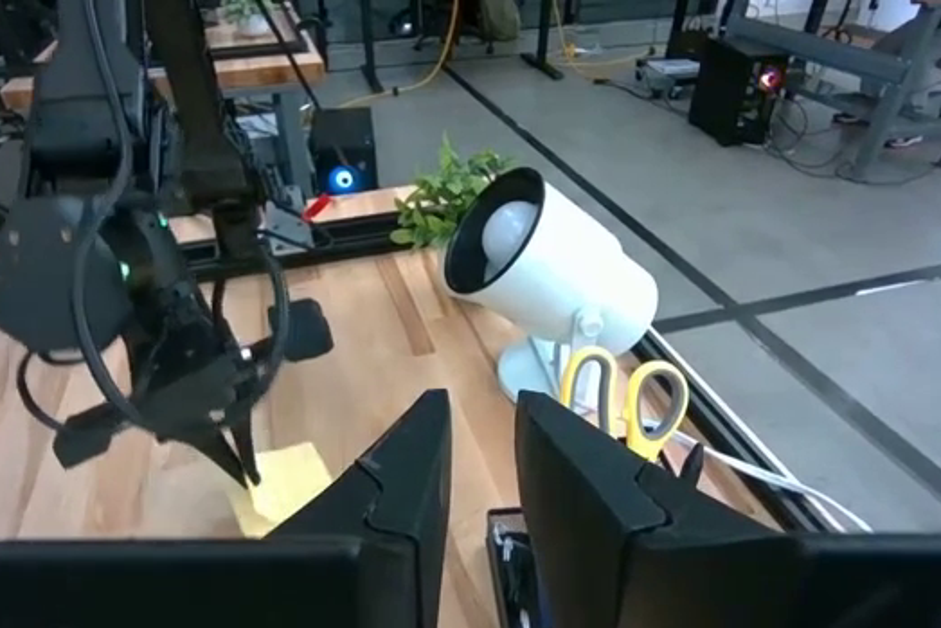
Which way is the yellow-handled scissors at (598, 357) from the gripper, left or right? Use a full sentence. To line up with the yellow-handled scissors at (598, 357), the gripper must shift right.
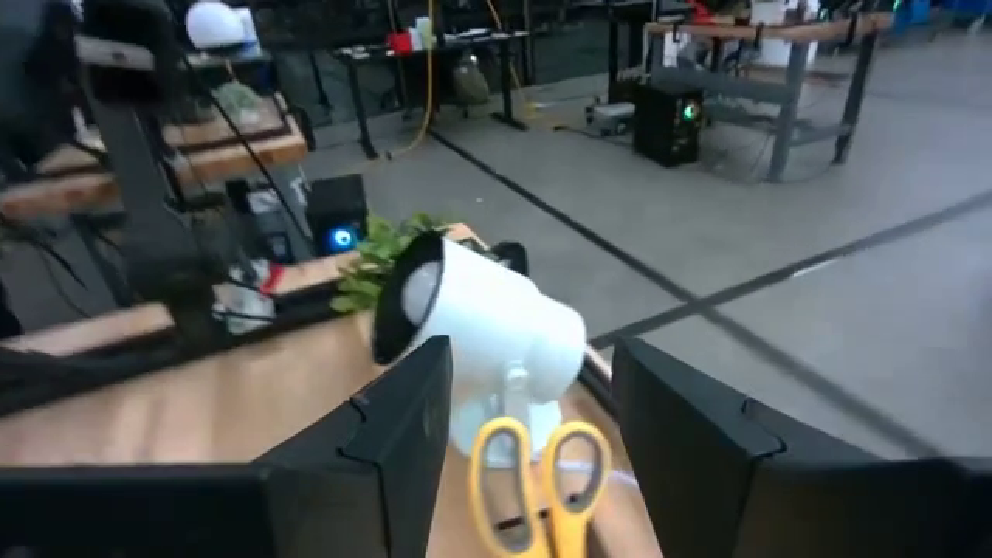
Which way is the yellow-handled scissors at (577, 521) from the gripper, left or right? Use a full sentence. To line up with the yellow-handled scissors at (577, 521), the gripper must shift right.
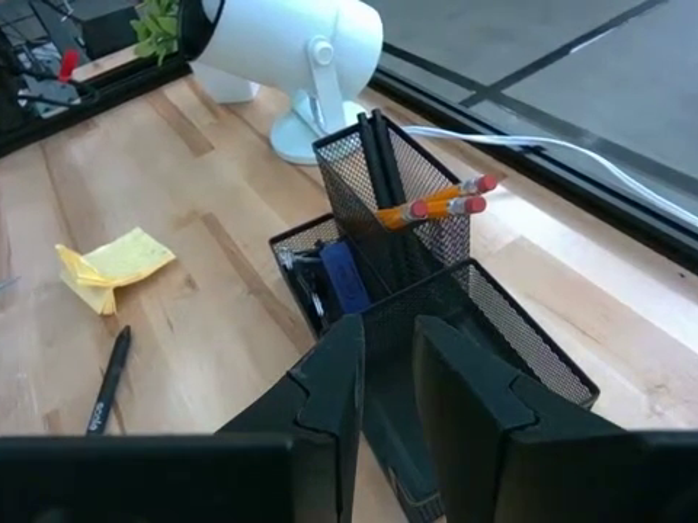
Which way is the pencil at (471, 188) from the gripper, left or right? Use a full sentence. To line up with the pencil at (471, 188), the gripper must shift right.
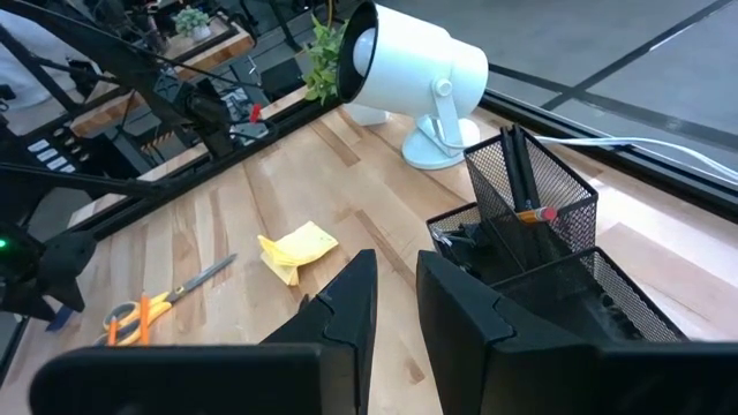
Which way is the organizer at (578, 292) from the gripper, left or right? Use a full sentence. To line up with the organizer at (578, 292), the gripper must shift right.
